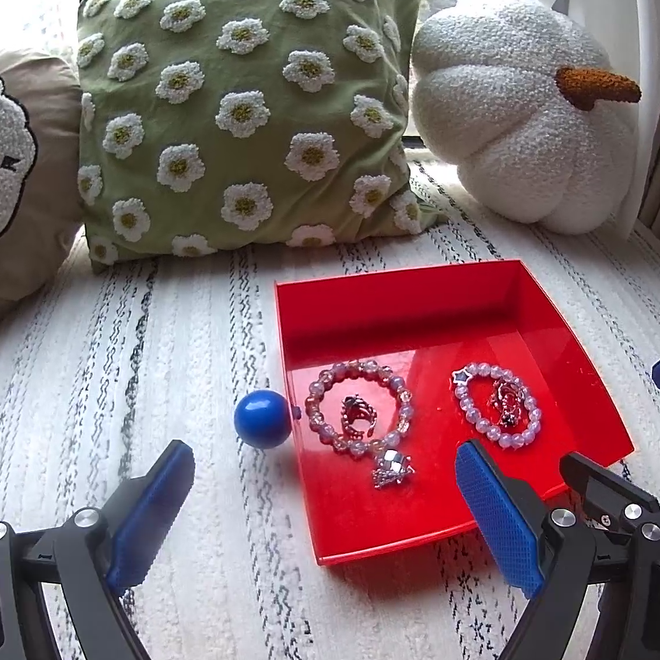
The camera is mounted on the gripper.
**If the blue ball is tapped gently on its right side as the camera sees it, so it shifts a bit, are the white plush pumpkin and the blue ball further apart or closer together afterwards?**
Further apart

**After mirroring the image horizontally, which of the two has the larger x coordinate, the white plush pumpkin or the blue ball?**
The blue ball

